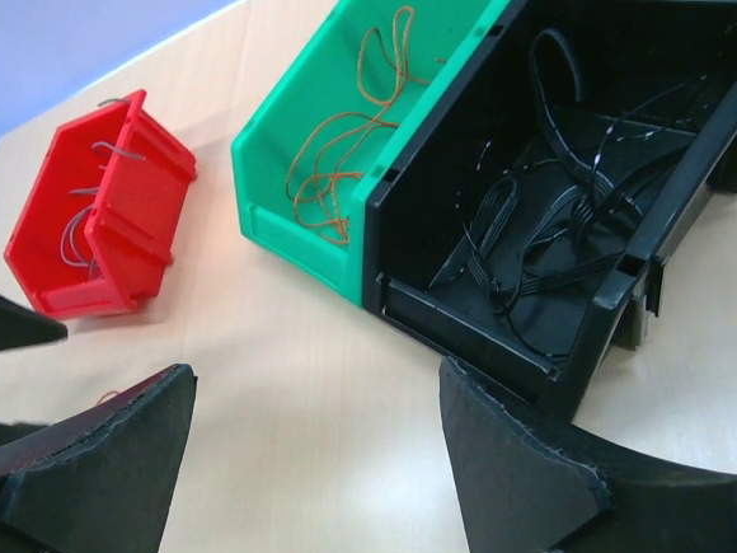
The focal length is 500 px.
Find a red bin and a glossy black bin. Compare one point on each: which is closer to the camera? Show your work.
Red bin: pixel (122, 172), depth ≈ 39.2 cm
Glossy black bin: pixel (633, 76), depth ≈ 24.5 cm
Compare the depths: 24.5 < 39.2
Answer: glossy black bin
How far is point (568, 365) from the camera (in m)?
0.193
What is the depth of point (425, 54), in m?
0.341
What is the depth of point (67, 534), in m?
0.079
